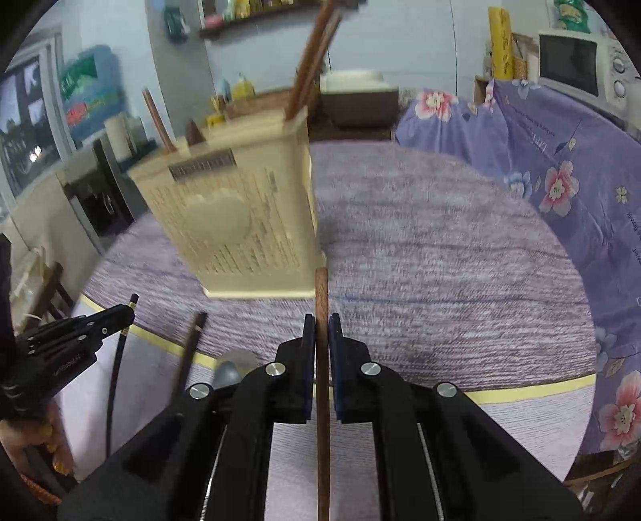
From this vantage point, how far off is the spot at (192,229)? About 18.3 centimeters
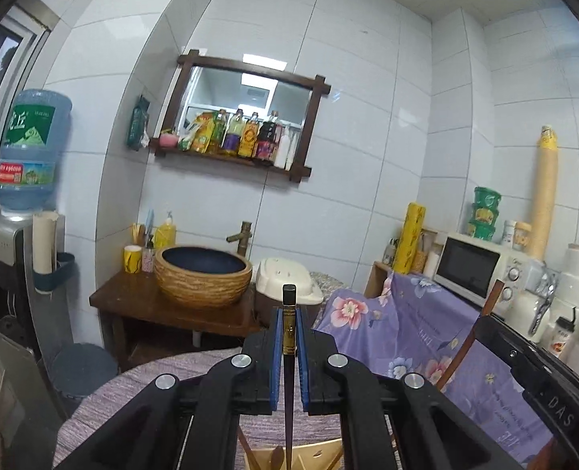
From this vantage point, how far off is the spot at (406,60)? About 118.9 centimeters
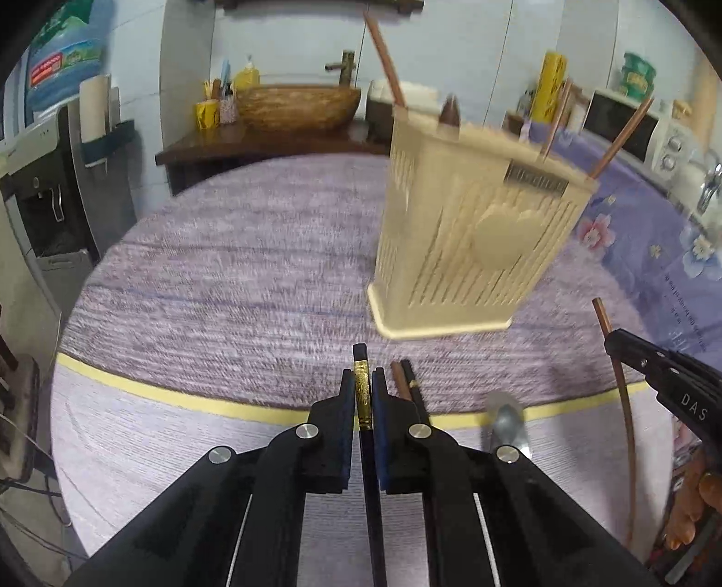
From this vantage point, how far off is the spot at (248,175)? About 42.6 centimeters
